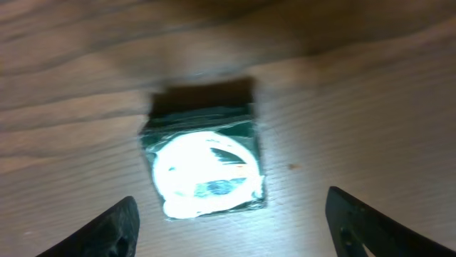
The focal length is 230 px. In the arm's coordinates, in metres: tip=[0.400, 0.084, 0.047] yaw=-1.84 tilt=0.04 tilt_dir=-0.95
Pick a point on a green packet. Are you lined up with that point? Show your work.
Green packet: at (200, 141)
Spot straight below the gripper: (224, 173)
Offset right in the picture ~ -0.011 m
Offset up in the picture ~ 0.018 m
Picture right, in the arm's axes = (cos(yaw), sin(yaw)) = (cos(-1.84), sin(-1.84)) = (-0.266, -0.964)
Picture up, in the arm's axes = (-sin(yaw), cos(yaw)) = (0.964, -0.266)
Move = offset right * picture right + offset up * picture up = -0.011 * (-0.266, -0.964) + 0.018 * (0.964, -0.266) = (0.020, 0.006) m
Goal = tip + move = (0.400, 0.084) + (0.020, 0.006) = (0.420, 0.090) m
Length of the move = sqrt(0.020**2 + 0.006**2) = 0.021 m
Lined up (within 0.02 m)? 0.021 >= 0.02, so no
